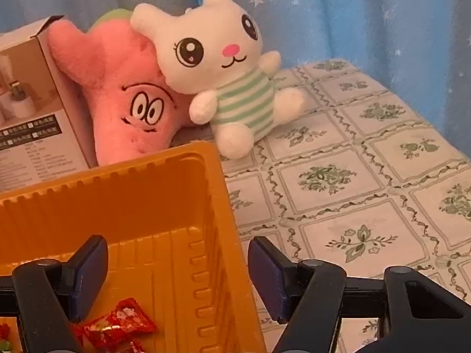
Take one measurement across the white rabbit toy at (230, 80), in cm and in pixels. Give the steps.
Physical size ≈ 15.6 cm
Opposite edges: (186, 11), (266, 135)
Size in pixels = √((266 − 186)² + (135 − 11)²) = 148 px
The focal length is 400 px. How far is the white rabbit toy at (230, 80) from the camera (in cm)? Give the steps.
Depth = focal length × physical size ÷ size in pixels = 400 × 15.6 ÷ 148 = 42.2 cm
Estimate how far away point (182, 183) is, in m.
0.324
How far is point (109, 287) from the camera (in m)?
0.307
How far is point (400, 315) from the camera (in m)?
0.065
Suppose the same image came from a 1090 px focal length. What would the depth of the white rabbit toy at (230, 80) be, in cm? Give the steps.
Depth = focal length × physical size ÷ size in pixels = 1090 × 15.6 ÷ 148 = 114.9 cm
